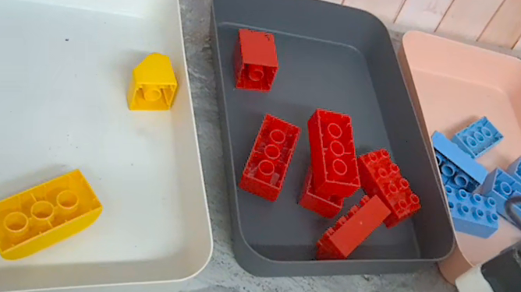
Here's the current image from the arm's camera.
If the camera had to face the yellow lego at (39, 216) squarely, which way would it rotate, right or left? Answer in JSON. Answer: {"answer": "left"}
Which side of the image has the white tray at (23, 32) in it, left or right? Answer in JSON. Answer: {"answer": "left"}
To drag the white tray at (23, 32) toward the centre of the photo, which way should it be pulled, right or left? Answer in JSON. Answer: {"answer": "right"}
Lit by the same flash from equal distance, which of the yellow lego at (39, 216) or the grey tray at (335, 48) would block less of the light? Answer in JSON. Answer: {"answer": "the yellow lego"}
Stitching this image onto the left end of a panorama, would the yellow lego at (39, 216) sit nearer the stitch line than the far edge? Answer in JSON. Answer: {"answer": "no"}
